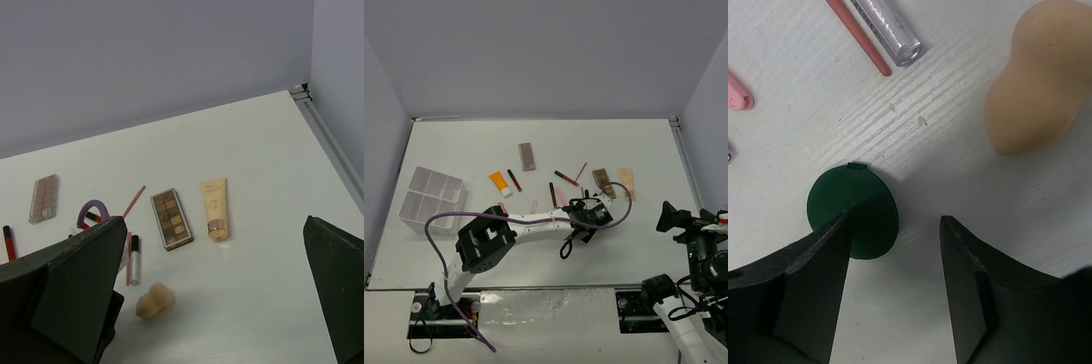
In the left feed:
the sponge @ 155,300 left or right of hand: Left.
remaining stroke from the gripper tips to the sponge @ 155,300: 7 centimetres.
